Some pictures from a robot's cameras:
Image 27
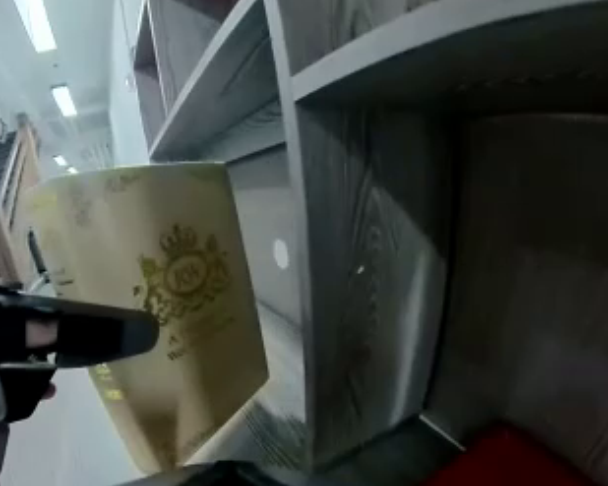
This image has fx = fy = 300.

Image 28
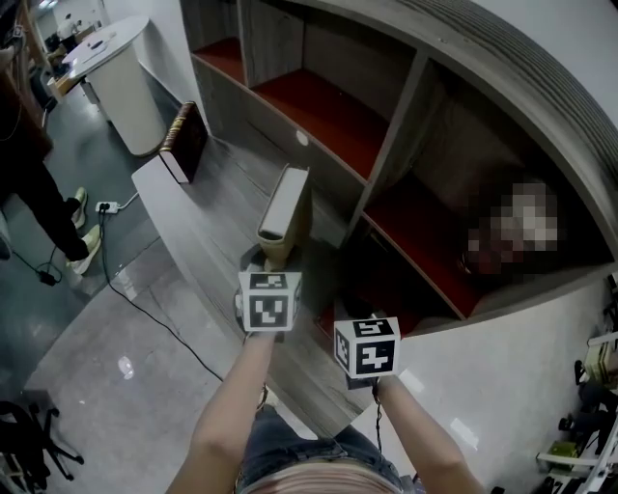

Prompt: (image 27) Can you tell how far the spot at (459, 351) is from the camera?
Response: 0.24 metres

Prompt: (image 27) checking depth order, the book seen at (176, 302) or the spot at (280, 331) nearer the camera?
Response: the book seen at (176, 302)

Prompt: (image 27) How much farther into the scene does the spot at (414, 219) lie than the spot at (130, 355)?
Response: 0.06 metres

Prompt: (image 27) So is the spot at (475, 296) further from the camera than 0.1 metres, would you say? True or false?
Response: true

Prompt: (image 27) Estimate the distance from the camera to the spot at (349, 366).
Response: 0.19 metres

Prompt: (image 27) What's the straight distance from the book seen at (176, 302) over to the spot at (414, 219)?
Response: 0.17 metres

